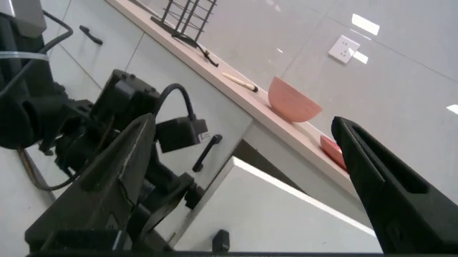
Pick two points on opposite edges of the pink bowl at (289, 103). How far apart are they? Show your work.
Real size ≈ 12.0 cm
Opposite edges: (269, 89), (310, 118)
Size in pixels = √((310 − 269)² + (118 − 89)²) = 50 px
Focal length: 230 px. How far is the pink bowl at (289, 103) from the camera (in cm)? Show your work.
Distance = focal length × real size ÷ size in pixels = 230 × 12.0 ÷ 50 = 55.2 cm
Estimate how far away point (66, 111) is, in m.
0.24
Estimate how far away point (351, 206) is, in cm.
38.9
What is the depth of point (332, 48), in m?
0.94
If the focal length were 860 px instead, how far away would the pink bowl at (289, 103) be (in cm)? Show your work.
Distance = focal length × real size ÷ size in pixels = 860 × 12.0 ÷ 50 = 206.4 cm
